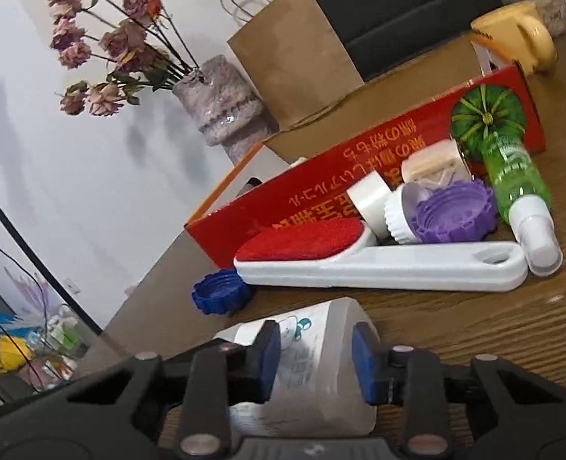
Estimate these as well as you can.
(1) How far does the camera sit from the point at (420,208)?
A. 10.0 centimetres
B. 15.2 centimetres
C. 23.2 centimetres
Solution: C
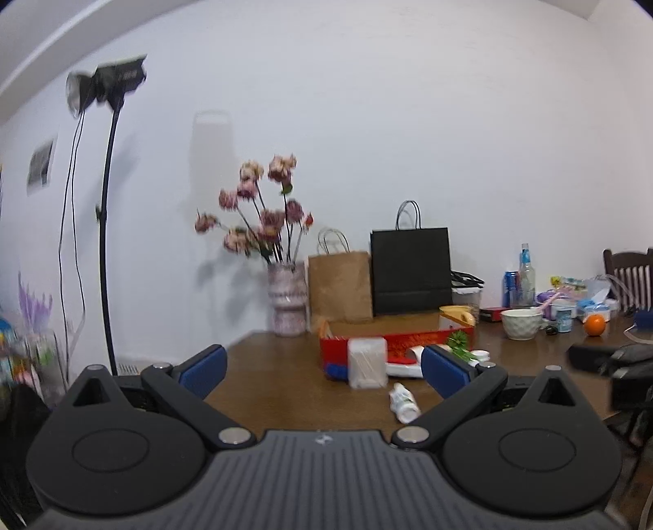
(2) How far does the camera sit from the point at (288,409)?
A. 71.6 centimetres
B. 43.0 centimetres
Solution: B
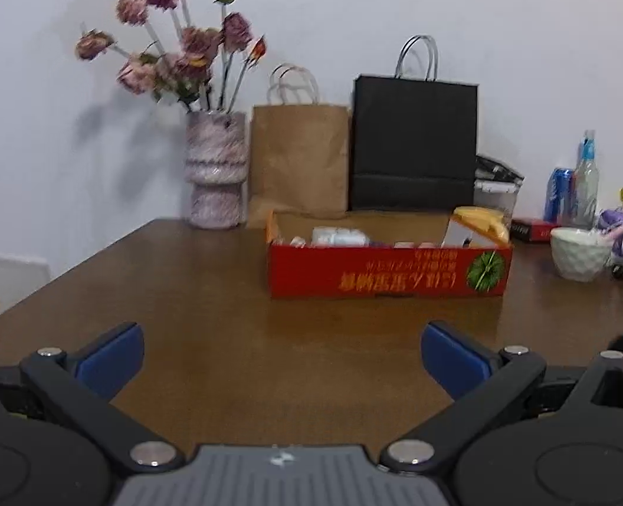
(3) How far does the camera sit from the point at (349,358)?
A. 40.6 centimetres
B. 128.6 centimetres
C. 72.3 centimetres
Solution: A
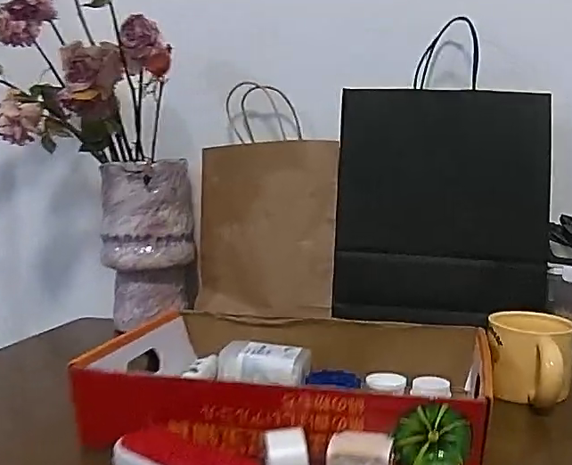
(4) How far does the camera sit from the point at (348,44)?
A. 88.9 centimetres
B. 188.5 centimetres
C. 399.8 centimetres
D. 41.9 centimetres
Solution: A
